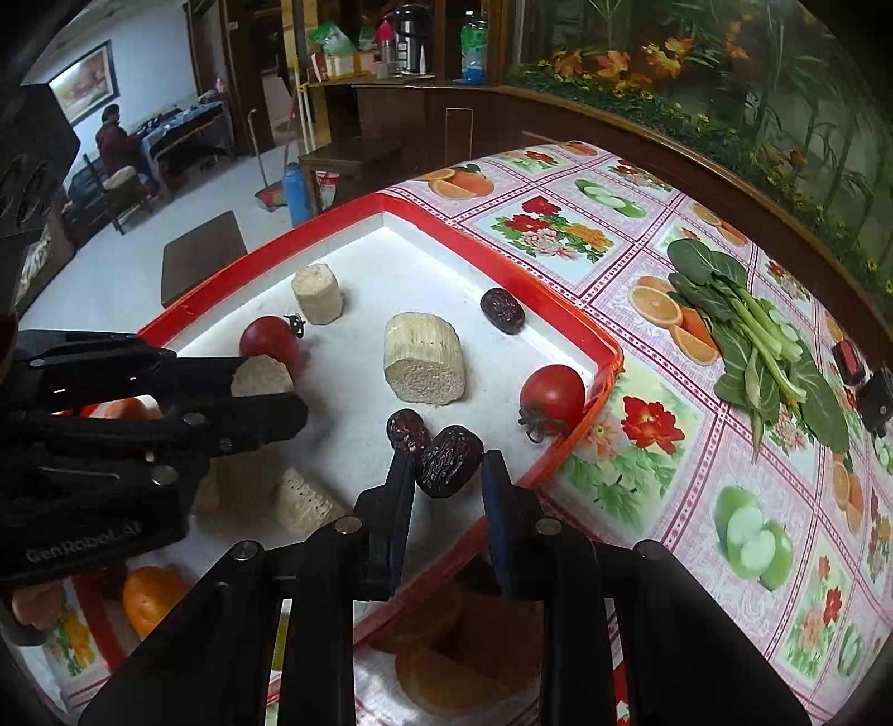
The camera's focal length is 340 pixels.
Input: To hide the part of the fruit-print cloth at (584, 220), which half of the photo should you cover, the right or left? Format: JSON
Output: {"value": "right"}
Input: Within the frame, could more equal-width items be lined up side by side to the right of the fruit-print cloth at (584, 220) than to its left? Format: JSON
Output: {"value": "no"}
